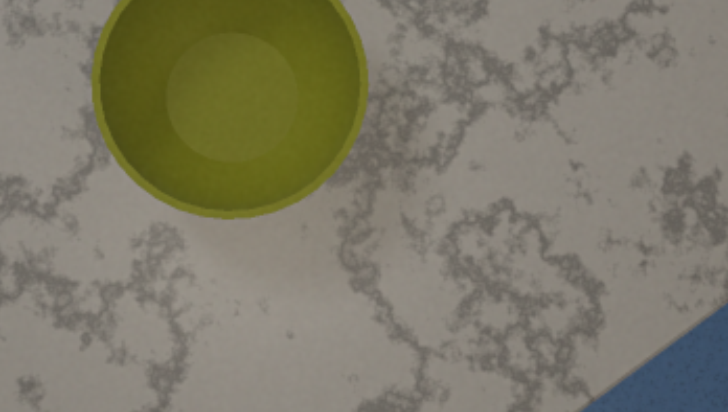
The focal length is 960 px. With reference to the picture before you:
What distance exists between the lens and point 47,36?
0.370 meters

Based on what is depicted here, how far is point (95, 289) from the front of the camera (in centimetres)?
36.6

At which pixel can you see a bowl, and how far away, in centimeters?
[229, 82], 37.3 centimeters

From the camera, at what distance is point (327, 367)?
37.4cm

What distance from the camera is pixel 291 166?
0.364 m

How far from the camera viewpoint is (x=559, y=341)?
1.267 ft
